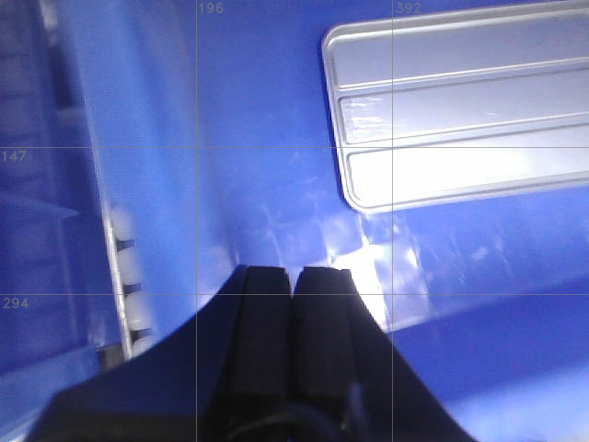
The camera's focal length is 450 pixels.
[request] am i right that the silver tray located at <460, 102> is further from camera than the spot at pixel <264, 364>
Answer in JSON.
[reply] {"result": true}
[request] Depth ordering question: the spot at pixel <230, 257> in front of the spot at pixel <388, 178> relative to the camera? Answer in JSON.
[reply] {"result": true}
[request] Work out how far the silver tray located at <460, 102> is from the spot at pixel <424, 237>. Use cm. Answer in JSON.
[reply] {"result_cm": 10.7}
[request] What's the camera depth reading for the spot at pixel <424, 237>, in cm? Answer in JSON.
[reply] {"result_cm": 34.0}
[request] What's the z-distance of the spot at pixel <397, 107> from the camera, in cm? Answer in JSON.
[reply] {"result_cm": 35.0}
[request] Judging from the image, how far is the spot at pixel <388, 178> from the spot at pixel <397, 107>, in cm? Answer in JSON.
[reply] {"result_cm": 5.5}
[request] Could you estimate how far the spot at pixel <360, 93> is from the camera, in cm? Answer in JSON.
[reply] {"result_cm": 34.8}
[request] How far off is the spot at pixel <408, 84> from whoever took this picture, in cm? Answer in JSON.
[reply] {"result_cm": 34.9}
